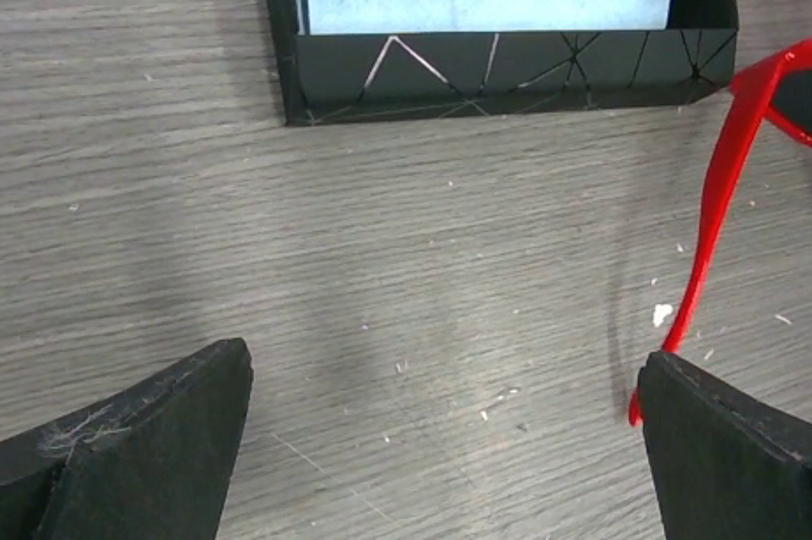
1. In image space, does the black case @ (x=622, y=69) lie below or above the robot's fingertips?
above
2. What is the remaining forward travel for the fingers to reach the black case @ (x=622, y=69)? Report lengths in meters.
0.117 metres
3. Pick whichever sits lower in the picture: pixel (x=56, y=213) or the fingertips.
the fingertips
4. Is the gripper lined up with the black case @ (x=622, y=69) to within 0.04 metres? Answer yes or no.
no
